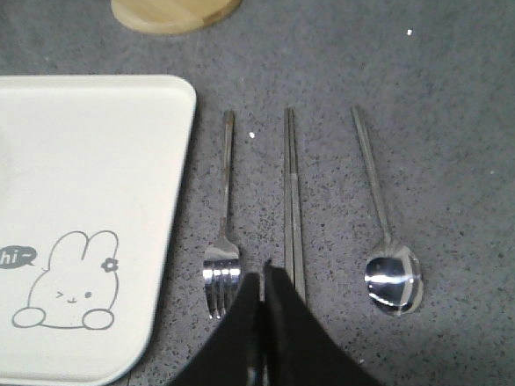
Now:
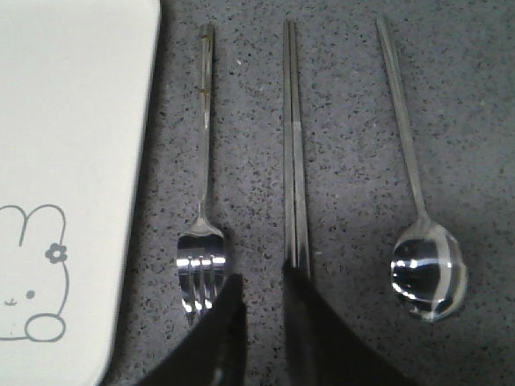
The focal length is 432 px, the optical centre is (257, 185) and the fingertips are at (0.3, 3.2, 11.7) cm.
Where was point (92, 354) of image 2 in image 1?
[134, 339]
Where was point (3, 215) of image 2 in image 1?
[70, 238]
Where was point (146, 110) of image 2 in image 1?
[183, 164]
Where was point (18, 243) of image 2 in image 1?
[80, 258]
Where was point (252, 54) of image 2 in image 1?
[261, 129]
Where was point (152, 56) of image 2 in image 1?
[189, 130]
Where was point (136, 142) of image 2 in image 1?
[174, 188]
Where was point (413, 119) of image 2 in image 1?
[380, 173]
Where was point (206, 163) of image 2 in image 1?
[226, 202]
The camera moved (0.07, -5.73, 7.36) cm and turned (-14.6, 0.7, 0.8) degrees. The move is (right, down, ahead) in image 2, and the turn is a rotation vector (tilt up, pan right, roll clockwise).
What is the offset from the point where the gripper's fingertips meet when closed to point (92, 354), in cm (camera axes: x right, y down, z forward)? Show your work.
In image 1: (134, 339)
Lens distortion: small
Corrected for the turn = (134, 339) rotated by (14.6, -0.7, -0.8) degrees = (137, 225)
Disparity in y = 225 - 354 = -129 px
Pixels from centre = 225 - 185 = 40 px
Depth = (focal length * move down - pixels from centre * move ahead) / disparity = (432 * (-5.73) - 40 * 7.36) / (-129) = (-2475.36 - 294.4) / (-129) = -2769.76 / (-129) = 21.5 cm
Right of the camera = (x - centre x) * depth / focal length = (92 - 257) * 21.5 / 432 = -8.2 cm
Down from the camera = (y - centre y) * depth / focal length = (354 - 185) * 21.5 / 432 = 8.4 cm
From the fingertips = (right, down, depth) - fingertips = (-8.2, 8.4, 21.5) - (0.3, 3.2, 11.7) = (-8.5, 5.2, 9.8) cm
Between the fingers? no
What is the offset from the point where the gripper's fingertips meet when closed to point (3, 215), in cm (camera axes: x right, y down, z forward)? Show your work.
In image 1: (70, 238)
Lens distortion: small
Corrected for the turn = (70, 238) rotated by (14.6, -0.7, -0.8) degrees = (64, 130)
Disparity in y = 130 - 215 = -85 px
Pixels from centre = 130 - 185 = -55 px
Depth = (focal length * move down - pixels from centre * move ahead) / disparity = (432 * (-5.73) - (-55) * 7.36) / (-85) = (-2475.36 - (-404.8)) / (-85) = -2070.56 / (-85) = 24.4 cm
Right of the camera = (x - centre x) * depth / focal length = (3 - 257) * 24.4 / 432 = -14.3 cm
Down from the camera = (y - centre y) * depth / focal length = (215 - 185) * 24.4 / 432 = 1.7 cm
From the fingertips = (right, down, depth) - fingertips = (-14.3, 1.7, 24.4) - (0.3, 3.2, 11.7) = (-14.6, -1.5, 12.7) cm
Between the fingers? no
